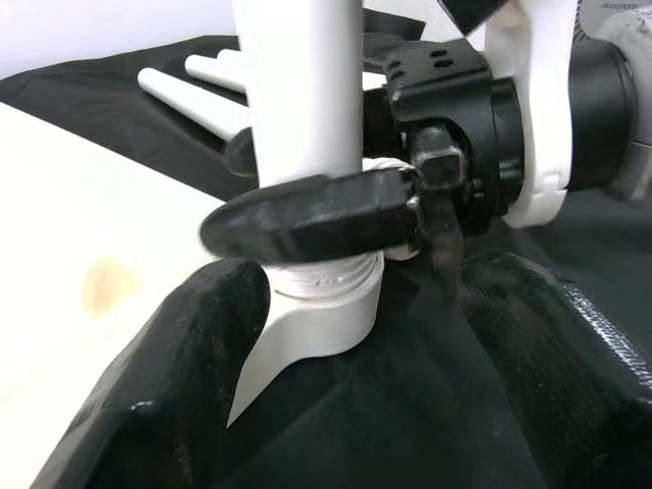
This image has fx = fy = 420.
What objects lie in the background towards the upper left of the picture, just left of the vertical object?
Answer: They are several white rods or tubes.
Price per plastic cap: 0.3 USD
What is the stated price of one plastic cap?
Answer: 0.3 USD
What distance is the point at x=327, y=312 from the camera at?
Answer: 156 millimeters
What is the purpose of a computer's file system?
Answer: A file system organises how data is stored, named and retrieved on a storage device.
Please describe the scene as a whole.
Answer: A black and white robotic gripper is positioned at an upright white tube, which stands in a white fitting with a threaded section. Black fabric covers the surface behind it, with further white rods lying in the background and a bright white panel on the left. Two dark gripper fingers extend into the view from the bottom corners.
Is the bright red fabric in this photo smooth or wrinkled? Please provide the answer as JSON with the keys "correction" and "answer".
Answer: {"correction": "The fabric is black, not bright red.", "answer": "It is somewhat wrinkled."}
